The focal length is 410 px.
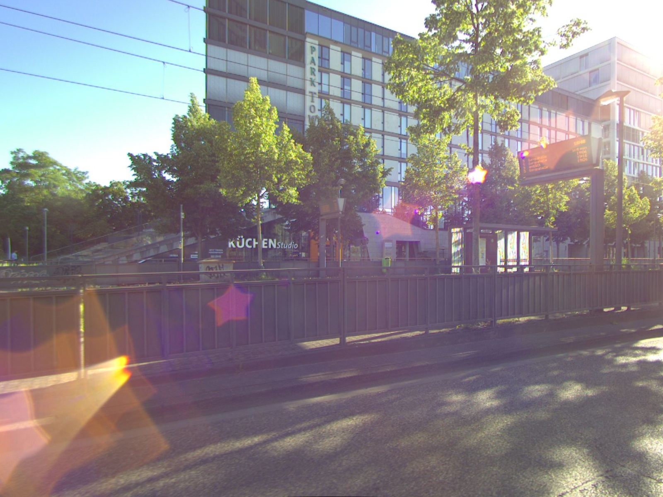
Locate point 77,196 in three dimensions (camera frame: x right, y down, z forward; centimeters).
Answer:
(-3686, -727, 5964)

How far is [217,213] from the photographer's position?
92.8 feet

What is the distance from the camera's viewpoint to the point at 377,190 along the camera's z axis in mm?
29745

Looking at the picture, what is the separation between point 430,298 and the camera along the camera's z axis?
591 centimetres

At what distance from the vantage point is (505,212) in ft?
131

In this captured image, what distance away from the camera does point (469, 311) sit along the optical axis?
6282 millimetres

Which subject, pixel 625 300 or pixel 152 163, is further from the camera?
pixel 152 163

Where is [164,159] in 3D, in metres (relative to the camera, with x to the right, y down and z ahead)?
(-10.77, -5.53, 26.46)

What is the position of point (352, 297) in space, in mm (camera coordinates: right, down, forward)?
(268, 607, 5299)

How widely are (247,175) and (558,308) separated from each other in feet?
39.4

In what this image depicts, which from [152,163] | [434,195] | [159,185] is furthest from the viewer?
[152,163]

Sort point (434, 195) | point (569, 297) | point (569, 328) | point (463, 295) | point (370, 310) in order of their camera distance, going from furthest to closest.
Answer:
1. point (434, 195)
2. point (569, 297)
3. point (569, 328)
4. point (463, 295)
5. point (370, 310)

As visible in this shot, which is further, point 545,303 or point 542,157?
point 542,157

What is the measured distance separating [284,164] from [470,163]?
10.5 metres

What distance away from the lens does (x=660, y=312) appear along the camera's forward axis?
29.6 ft

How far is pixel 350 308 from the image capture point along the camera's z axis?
17.2ft

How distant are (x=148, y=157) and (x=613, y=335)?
25.4m

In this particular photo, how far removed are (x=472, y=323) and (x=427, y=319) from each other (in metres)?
1.00

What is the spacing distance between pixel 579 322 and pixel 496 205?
33653 mm

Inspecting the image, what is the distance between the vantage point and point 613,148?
868cm

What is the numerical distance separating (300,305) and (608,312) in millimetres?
6646

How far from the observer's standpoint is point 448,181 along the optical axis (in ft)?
72.2

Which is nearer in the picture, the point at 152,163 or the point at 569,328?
the point at 569,328
